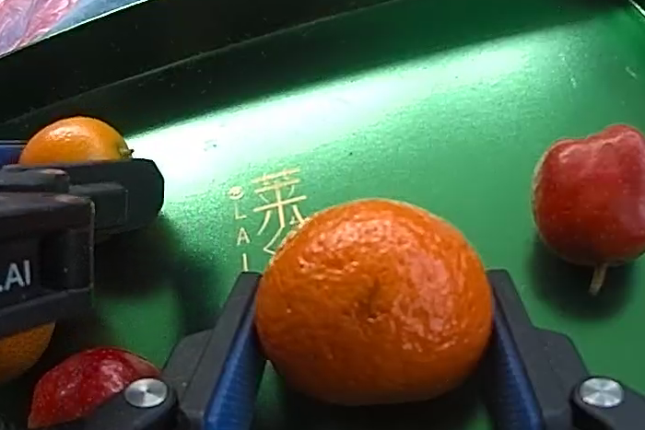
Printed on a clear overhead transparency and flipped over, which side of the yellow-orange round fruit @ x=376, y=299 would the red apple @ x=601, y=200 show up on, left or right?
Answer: left
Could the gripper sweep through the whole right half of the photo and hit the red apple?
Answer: yes
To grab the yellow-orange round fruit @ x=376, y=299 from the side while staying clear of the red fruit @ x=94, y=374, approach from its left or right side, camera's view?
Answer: right
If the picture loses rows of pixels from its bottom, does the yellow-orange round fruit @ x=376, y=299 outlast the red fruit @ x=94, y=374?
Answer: yes
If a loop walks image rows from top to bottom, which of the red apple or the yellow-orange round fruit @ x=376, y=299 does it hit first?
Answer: the red apple
